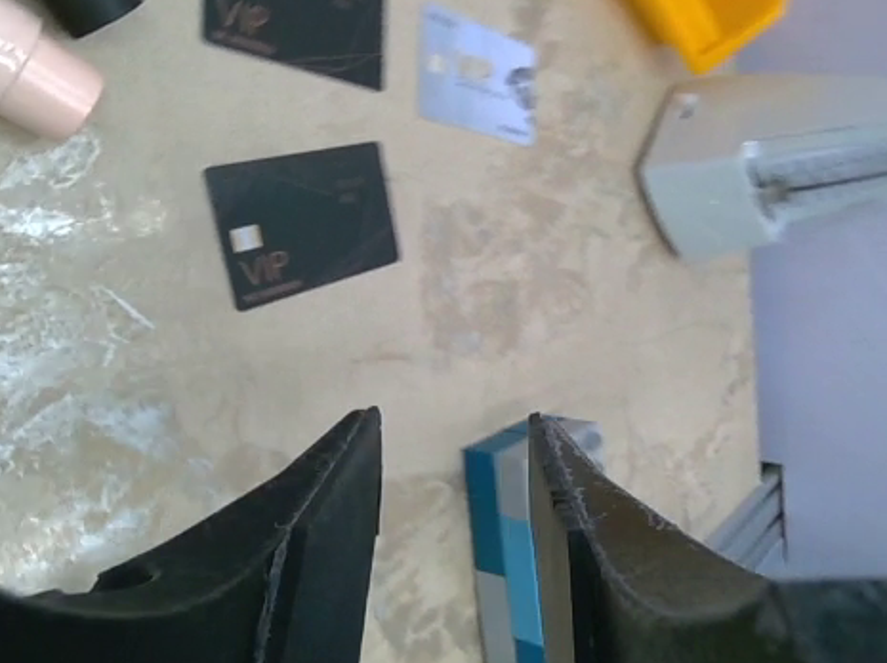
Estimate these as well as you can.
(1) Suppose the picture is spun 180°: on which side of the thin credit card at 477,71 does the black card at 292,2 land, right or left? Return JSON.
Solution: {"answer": "right"}
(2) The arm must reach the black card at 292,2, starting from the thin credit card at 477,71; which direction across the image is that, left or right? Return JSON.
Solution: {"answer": "left"}
